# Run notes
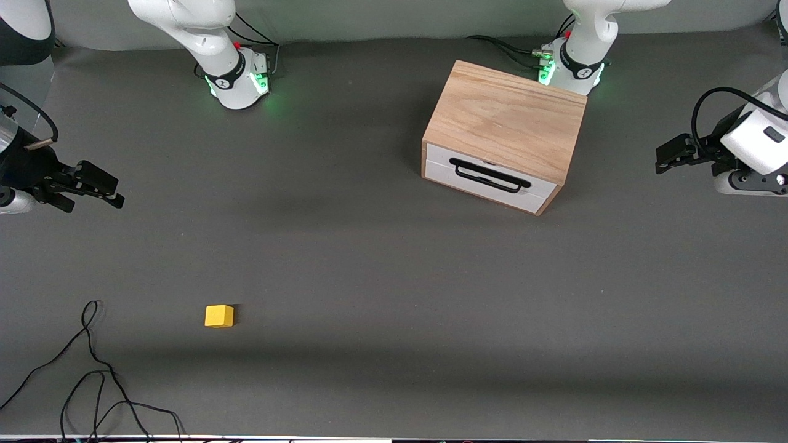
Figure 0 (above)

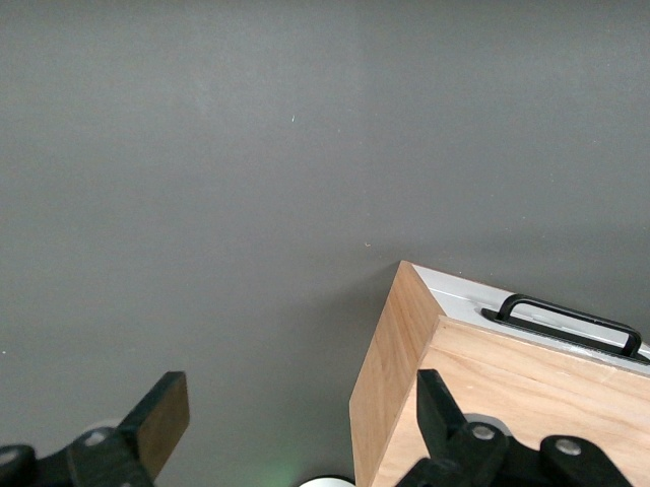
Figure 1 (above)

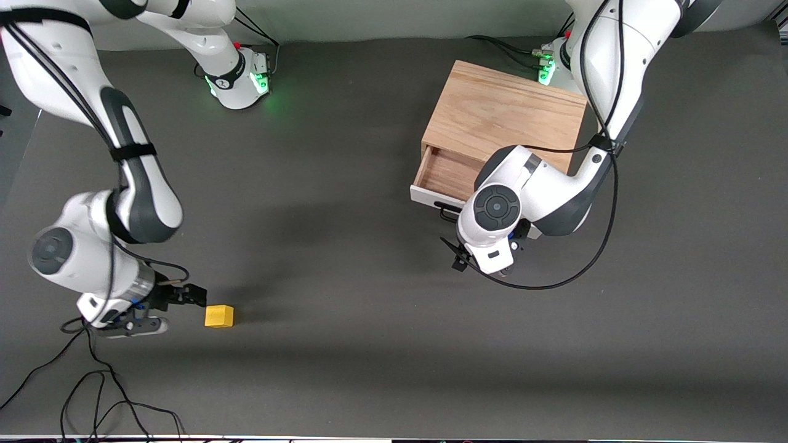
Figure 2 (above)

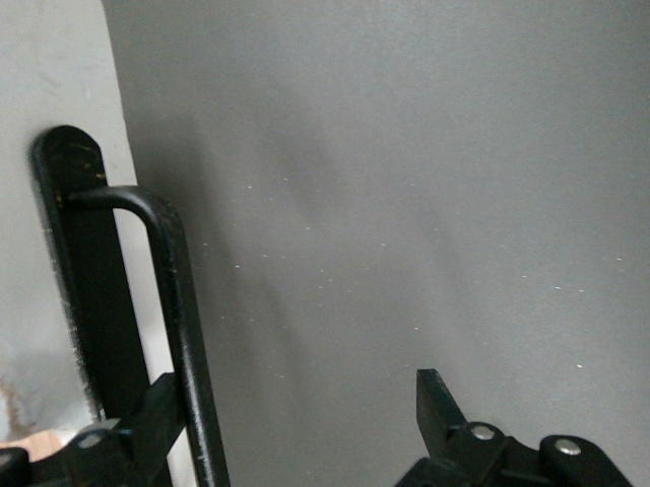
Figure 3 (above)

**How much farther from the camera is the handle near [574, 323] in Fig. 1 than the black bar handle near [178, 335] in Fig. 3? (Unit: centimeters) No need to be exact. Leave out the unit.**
34

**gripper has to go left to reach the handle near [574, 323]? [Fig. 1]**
no

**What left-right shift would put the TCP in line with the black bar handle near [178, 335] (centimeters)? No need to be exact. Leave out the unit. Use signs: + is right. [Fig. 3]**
-4

